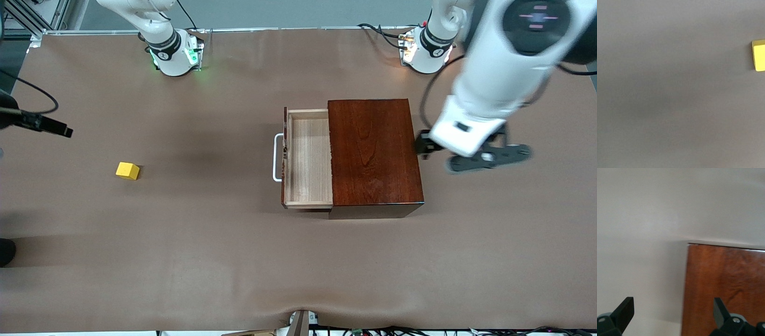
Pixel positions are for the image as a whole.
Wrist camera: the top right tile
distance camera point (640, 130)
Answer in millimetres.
Somewhere near 640 mm.
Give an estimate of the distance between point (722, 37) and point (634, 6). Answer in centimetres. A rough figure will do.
About 17 cm.
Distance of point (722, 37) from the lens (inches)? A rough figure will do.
Looks like 21 in.
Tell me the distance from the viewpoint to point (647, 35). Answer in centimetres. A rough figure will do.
The depth is 56 cm.
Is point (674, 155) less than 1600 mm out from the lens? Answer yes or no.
yes
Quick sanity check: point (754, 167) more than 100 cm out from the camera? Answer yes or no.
no
